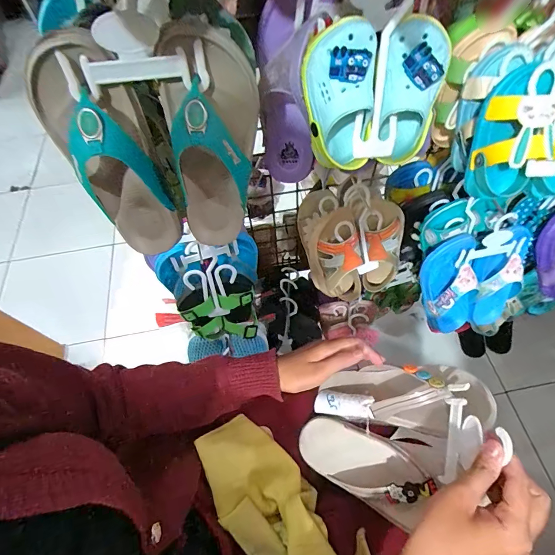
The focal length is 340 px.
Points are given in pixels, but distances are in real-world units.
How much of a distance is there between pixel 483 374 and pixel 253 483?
93.7 cm

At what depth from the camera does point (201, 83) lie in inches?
11.43

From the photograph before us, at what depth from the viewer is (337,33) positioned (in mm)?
272

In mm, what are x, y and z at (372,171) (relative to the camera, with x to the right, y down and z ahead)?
(184, -205, 655)

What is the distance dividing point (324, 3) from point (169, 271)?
16.51 inches

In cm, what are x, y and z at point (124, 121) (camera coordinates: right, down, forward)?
(-14.0, -14.2, 30.9)

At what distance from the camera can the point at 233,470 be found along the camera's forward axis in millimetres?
397

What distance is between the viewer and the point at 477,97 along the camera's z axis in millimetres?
373

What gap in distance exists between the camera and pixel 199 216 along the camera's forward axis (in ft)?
1.25

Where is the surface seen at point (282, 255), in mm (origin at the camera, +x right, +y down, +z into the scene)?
(13, -56, 854)

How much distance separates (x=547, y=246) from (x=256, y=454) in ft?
1.82

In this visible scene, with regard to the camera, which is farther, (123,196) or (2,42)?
(2,42)

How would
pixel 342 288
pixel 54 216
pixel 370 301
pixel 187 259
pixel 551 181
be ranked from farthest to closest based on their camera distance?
pixel 54 216 > pixel 370 301 > pixel 342 288 > pixel 187 259 > pixel 551 181

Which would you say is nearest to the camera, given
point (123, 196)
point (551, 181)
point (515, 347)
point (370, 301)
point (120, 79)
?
point (120, 79)

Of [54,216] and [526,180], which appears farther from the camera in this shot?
[54,216]

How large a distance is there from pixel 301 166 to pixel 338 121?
0.14 meters

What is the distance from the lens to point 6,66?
55.20 inches

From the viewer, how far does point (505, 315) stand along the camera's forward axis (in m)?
0.82

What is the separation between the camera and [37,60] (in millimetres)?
257

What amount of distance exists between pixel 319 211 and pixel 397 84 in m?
0.35

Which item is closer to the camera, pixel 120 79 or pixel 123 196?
pixel 120 79

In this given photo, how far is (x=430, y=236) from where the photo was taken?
0.57m

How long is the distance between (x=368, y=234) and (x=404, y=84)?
1.020ft
